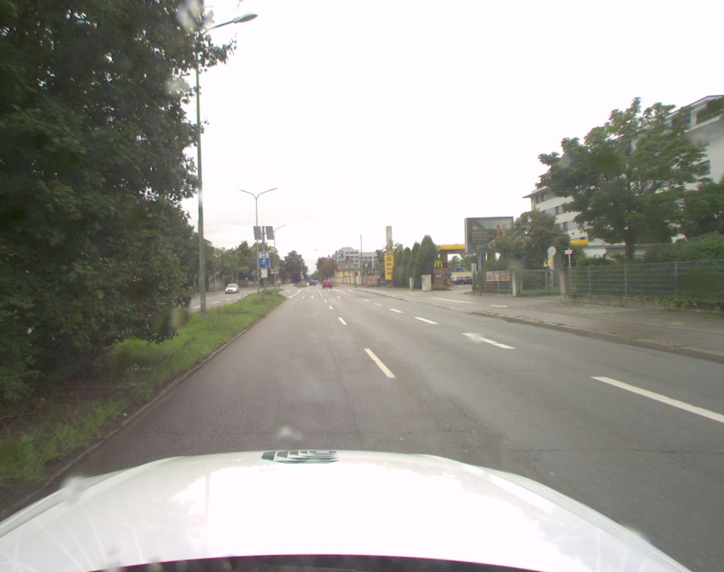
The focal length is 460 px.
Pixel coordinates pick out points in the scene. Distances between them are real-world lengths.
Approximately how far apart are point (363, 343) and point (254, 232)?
97.3ft

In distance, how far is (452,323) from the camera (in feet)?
56.7

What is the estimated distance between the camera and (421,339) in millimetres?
12213

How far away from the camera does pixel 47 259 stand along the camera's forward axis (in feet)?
14.2

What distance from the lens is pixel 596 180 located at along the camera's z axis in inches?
774

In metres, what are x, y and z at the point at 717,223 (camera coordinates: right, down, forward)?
(26.57, -4.75, 39.41)

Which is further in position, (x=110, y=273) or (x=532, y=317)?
(x=532, y=317)

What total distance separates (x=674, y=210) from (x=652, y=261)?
6.38 feet

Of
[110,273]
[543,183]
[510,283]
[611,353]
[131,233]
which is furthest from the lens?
[510,283]

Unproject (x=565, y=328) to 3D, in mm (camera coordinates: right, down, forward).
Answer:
(5966, 1252, 14909)

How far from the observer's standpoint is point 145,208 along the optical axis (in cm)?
572

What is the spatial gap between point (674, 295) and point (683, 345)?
8044mm

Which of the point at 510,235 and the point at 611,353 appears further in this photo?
the point at 510,235

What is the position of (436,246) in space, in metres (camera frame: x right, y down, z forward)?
(9.44, -5.25, 62.93)

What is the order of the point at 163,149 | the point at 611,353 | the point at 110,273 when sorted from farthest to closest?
the point at 611,353
the point at 163,149
the point at 110,273

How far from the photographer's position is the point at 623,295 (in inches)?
799

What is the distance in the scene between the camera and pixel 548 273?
2951cm

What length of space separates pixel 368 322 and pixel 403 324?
50.8 inches

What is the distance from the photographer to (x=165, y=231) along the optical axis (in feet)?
18.9

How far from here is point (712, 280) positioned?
16.5 m

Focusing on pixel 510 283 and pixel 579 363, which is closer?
pixel 579 363

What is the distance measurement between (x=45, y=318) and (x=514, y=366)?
7.41 m

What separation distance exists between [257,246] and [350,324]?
24.8 m
